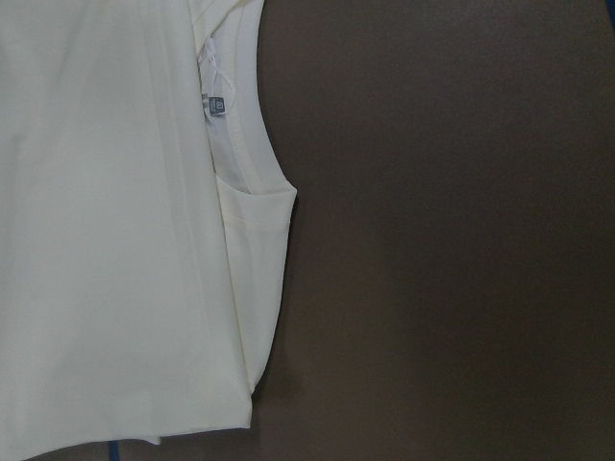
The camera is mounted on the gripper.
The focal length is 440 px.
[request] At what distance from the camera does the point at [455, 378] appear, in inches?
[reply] 10.6 inches
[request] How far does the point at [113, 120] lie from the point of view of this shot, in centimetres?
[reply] 37.4 centimetres
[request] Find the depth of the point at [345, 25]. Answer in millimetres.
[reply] 321 millimetres
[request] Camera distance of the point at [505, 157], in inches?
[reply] 10.8 inches
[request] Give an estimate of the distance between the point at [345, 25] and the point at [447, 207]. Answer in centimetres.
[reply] 15.2 centimetres
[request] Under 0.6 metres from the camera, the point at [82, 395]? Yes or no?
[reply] Yes
